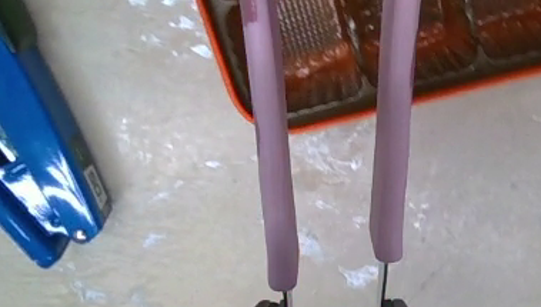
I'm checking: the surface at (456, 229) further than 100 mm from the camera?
yes

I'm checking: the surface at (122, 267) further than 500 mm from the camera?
no

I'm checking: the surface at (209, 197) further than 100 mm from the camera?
yes

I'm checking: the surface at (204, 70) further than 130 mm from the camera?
yes

